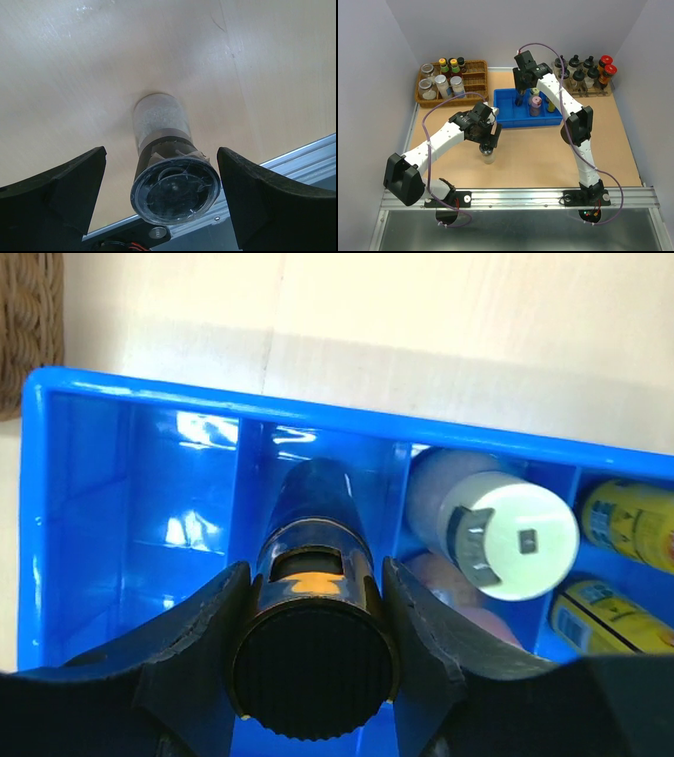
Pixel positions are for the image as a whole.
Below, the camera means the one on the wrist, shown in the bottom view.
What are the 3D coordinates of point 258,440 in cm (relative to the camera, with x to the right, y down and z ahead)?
(-4.5, -3.7, 27.0)

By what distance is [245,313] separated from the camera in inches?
10.66

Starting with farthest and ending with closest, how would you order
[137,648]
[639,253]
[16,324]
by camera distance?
[639,253], [16,324], [137,648]

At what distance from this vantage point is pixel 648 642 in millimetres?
208

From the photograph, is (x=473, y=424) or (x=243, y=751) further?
(x=473, y=424)

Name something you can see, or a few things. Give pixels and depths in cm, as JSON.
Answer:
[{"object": "blue plastic divided tray", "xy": [133, 460], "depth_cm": 28.2}, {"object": "pale-lidded jar", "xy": [509, 535], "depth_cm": 17.5}, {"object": "slim brown black-capped bottle", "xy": [310, 676], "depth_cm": 10.4}]

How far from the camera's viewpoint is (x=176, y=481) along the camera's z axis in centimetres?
28.6

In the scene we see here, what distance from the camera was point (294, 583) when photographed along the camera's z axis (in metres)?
0.111

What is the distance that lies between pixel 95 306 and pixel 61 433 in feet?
0.342

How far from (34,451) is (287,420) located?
0.372ft

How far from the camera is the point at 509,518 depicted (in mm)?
174

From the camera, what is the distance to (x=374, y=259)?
0.868ft

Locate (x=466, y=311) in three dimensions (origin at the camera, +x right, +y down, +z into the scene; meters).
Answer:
(0.075, -0.112, 0.268)

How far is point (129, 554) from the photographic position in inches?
11.51

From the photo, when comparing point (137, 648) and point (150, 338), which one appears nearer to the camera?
point (137, 648)

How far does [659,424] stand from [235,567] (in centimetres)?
27.4

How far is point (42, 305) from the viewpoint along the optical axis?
25.3 cm

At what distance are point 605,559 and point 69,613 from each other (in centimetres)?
31.1
